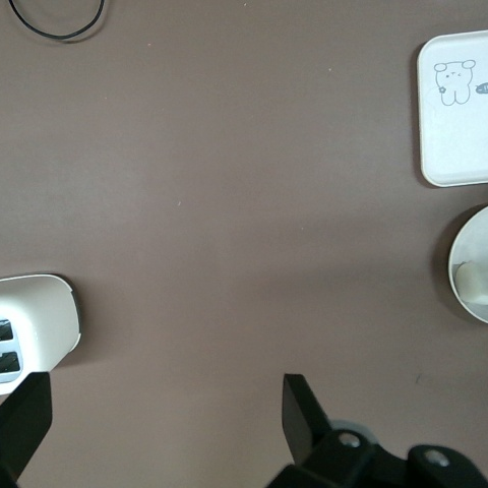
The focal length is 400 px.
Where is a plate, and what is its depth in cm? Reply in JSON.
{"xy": [465, 68], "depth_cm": 58.5}
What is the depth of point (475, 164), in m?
0.599
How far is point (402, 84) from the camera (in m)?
0.595
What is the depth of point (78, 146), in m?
0.619
